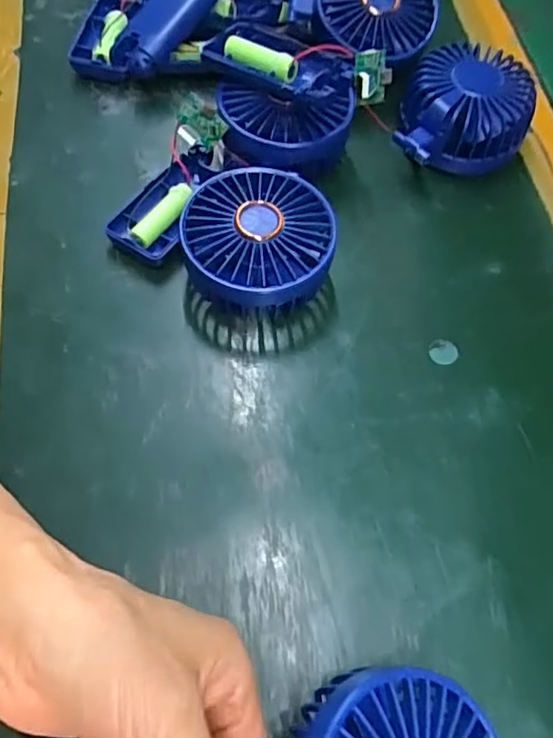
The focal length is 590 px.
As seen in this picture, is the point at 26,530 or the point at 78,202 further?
the point at 78,202

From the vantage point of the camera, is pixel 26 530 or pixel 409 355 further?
pixel 409 355

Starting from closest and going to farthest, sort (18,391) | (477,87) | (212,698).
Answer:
(212,698), (18,391), (477,87)

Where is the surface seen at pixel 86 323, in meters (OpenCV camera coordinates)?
(-0.110, -0.026, 0.343)

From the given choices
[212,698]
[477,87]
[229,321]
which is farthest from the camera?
[477,87]

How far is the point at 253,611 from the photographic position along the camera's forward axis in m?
0.277

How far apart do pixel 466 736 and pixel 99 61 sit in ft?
1.519

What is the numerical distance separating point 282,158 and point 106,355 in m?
0.166

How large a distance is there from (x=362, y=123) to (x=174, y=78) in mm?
140

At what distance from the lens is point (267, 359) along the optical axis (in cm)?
36.3

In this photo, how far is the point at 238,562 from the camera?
0.937 feet

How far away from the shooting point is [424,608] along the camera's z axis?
27.9cm

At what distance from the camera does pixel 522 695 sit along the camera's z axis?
26.3cm

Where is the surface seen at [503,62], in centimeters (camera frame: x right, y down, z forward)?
(15.4, -20.7, 40.0)

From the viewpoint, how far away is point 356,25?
421 mm

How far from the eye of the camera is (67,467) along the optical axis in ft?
0.978

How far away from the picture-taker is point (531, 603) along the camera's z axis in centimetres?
28.1

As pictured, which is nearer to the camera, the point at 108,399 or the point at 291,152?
the point at 108,399

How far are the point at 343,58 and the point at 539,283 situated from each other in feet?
0.612

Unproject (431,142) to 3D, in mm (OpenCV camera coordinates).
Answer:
(102, -149, 389)

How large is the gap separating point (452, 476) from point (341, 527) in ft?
0.217

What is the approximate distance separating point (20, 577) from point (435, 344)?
250 mm

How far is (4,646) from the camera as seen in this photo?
0.605ft
